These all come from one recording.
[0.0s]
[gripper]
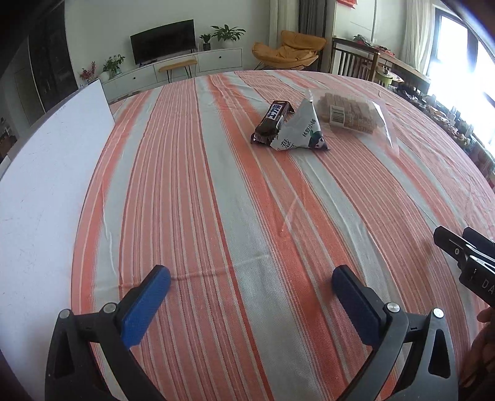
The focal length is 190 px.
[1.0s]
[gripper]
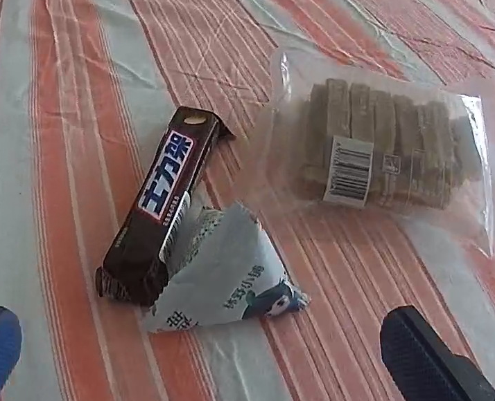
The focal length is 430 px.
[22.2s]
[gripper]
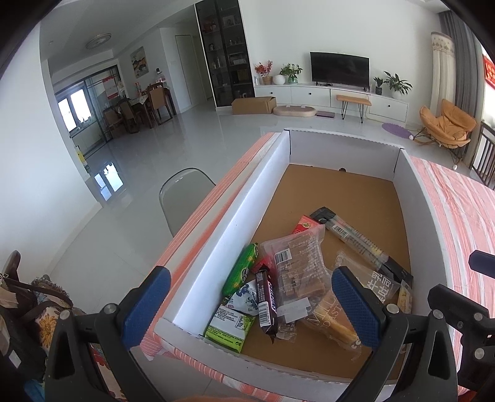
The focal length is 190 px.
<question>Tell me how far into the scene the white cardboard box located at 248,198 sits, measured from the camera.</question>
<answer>Roughly 278 millimetres.</answer>
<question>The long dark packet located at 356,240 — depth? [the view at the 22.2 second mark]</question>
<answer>Roughly 281 millimetres.</answer>
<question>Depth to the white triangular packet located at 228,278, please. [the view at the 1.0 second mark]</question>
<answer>Roughly 142 millimetres.</answer>
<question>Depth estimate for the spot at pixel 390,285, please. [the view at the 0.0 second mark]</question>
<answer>Roughly 102 millimetres.</answer>
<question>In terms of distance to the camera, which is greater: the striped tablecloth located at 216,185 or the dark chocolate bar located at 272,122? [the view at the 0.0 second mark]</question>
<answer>The dark chocolate bar.</answer>
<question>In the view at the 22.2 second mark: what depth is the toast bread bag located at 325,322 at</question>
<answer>Roughly 180 millimetres.</answer>
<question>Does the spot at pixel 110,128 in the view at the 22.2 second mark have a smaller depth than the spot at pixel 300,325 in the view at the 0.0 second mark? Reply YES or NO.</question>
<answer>NO.</answer>
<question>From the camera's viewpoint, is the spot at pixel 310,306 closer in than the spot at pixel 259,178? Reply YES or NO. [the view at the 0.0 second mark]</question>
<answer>YES.</answer>
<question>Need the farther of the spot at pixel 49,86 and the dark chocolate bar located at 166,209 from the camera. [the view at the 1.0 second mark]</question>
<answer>The spot at pixel 49,86.</answer>
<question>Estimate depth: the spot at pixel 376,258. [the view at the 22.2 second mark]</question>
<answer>Roughly 250 millimetres.</answer>
